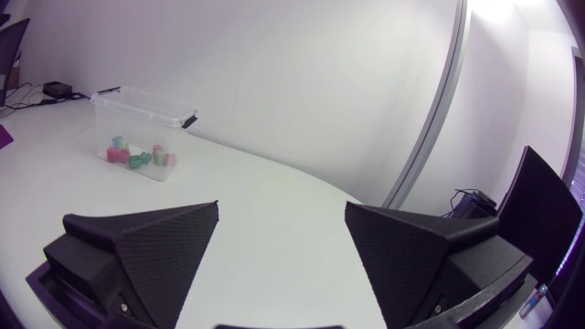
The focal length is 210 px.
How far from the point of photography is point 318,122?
0.820 m

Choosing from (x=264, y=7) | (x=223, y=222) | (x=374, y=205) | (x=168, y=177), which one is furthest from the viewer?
(x=374, y=205)

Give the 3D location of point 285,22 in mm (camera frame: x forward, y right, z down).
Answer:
(664, 5, -490)

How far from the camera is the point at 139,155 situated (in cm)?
42.3

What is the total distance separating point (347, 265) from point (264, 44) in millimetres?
757

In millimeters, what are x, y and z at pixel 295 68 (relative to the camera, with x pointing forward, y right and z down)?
(735, 43, -323)

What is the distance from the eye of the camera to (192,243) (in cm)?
7.6

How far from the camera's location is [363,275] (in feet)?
1.308

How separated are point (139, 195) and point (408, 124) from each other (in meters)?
1.029

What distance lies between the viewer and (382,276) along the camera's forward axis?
6.6 cm

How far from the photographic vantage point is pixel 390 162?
0.895 m

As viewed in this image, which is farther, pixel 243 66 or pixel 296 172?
pixel 296 172

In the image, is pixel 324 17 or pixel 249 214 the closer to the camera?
pixel 249 214

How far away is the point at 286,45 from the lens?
700 mm

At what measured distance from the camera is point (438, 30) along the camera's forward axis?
2.150 ft

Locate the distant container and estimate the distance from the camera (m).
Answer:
(142,123), 0.387 m

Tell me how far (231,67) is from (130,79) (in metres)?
0.491

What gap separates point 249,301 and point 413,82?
97.3 centimetres
